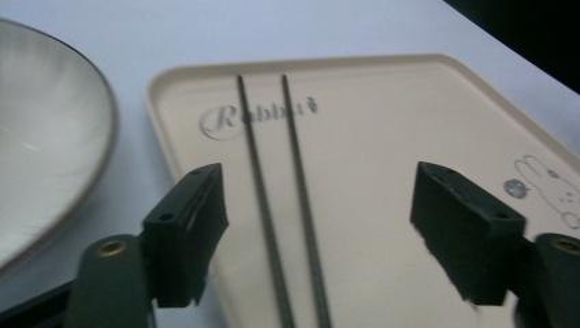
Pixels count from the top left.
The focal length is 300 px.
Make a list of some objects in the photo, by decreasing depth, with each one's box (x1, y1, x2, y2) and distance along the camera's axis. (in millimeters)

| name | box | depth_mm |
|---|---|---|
| beige plastic tray | [146, 55, 580, 328] | 251 |
| white bowl | [0, 19, 115, 271] | 163 |
| dark thin stick | [282, 75, 332, 328] | 160 |
| dark thin stick | [238, 75, 294, 328] | 155 |

